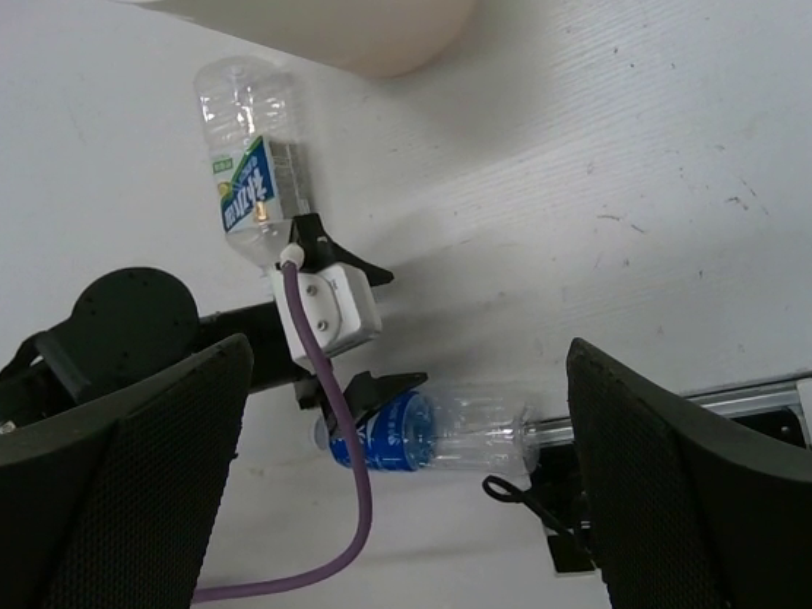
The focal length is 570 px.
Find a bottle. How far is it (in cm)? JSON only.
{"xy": [247, 95], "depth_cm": 50.9}
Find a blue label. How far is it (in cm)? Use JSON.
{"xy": [253, 183], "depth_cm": 46.3}
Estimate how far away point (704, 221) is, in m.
0.407
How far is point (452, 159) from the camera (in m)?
0.467
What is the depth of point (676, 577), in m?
0.081
